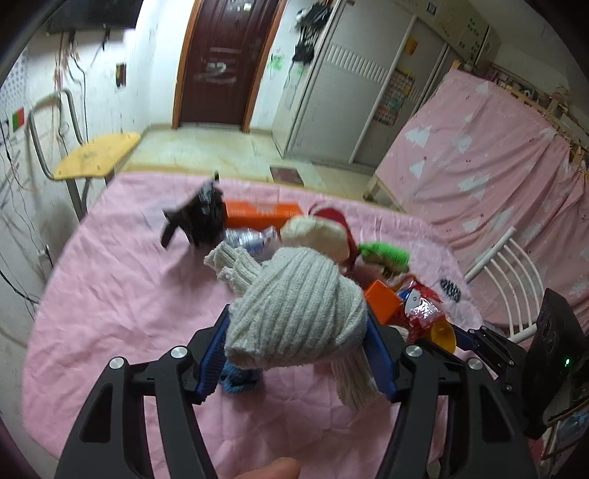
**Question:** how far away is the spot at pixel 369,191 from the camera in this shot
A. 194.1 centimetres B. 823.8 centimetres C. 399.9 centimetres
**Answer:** A. 194.1 centimetres

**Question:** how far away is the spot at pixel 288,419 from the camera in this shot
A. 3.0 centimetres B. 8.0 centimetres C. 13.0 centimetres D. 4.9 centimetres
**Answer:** C. 13.0 centimetres

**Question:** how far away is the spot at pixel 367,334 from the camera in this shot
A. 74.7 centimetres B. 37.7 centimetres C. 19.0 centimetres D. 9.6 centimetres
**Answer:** D. 9.6 centimetres

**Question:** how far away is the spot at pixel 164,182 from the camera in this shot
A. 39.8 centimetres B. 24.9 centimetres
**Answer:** B. 24.9 centimetres

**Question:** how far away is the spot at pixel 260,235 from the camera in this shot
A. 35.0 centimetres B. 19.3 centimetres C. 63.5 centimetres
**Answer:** B. 19.3 centimetres

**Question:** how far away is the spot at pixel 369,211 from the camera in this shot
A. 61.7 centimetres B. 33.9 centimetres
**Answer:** B. 33.9 centimetres

